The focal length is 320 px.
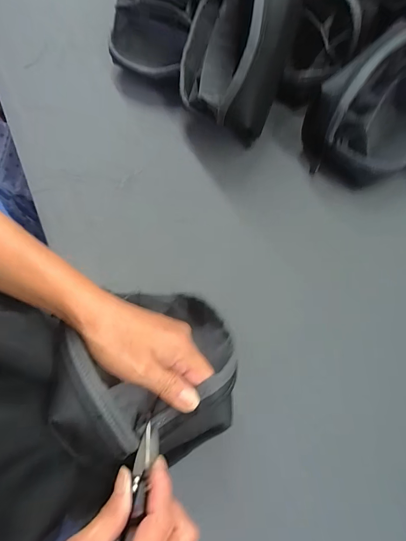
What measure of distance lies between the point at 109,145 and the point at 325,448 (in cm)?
57.9

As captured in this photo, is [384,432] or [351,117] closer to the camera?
[351,117]

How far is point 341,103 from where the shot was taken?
0.350 m

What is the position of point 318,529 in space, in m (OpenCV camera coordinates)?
(0.152, 0.337, 0.399)

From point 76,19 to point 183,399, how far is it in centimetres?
108.9

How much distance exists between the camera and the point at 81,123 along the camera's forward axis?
1.790ft

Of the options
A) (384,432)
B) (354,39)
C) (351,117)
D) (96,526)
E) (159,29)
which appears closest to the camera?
(96,526)

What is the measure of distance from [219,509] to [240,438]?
0.094 meters

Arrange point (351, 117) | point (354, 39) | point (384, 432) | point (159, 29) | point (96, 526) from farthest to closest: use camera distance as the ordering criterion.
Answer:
point (159, 29) → point (384, 432) → point (354, 39) → point (351, 117) → point (96, 526)

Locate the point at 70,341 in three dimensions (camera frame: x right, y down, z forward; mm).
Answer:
(-99, 54, 250)

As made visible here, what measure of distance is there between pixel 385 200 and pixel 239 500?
0.465 meters

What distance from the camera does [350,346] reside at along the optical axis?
1.666 feet

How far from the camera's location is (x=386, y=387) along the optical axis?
48.6 cm

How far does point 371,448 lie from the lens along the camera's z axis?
45.6 centimetres

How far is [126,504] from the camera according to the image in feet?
0.727

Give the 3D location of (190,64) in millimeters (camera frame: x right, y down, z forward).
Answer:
(-15, -296, 459)

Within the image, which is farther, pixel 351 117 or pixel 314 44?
pixel 314 44

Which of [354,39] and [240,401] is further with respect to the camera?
[240,401]

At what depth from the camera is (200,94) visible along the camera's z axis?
409 millimetres

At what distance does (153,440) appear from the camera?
0.241 m

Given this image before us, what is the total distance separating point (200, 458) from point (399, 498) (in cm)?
28.1

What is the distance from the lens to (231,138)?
471 mm

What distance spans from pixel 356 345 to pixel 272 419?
18.5 cm
